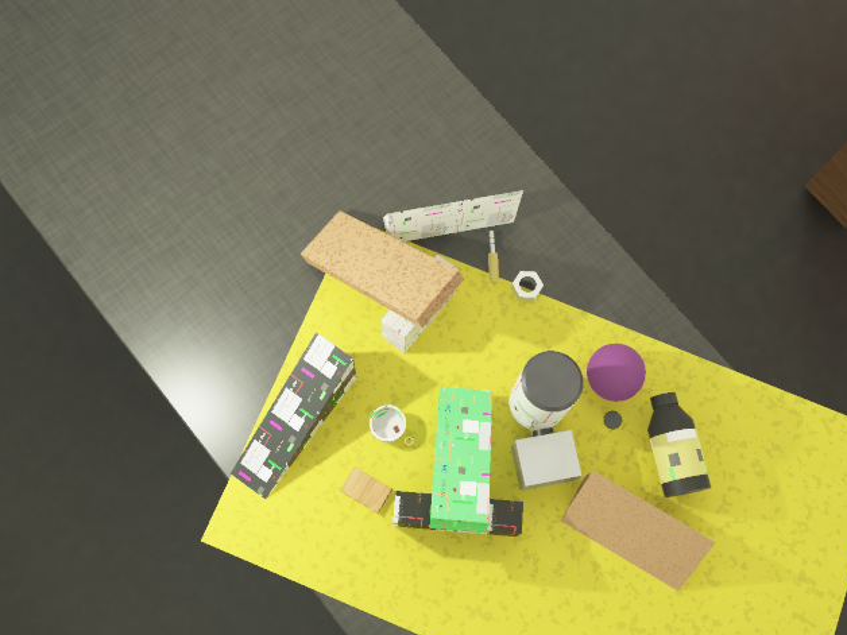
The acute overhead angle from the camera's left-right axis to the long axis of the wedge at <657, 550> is 31 degrees.
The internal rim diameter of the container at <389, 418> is 0.04 meters.
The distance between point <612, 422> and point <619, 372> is 0.08 meters.
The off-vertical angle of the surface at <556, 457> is 90 degrees.
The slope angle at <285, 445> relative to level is 28 degrees.
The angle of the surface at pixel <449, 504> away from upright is 66 degrees.
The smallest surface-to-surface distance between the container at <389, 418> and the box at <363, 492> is 0.04 meters.
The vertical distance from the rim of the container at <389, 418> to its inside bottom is 0.02 meters.
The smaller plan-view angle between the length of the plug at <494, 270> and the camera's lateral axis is 88 degrees.
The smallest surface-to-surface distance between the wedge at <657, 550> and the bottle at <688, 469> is 0.02 meters.
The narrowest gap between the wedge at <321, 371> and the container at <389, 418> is 0.04 meters.
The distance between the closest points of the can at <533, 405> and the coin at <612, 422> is 0.05 meters.
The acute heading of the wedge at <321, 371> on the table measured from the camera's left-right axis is 55 degrees.
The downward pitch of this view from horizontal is 74 degrees.
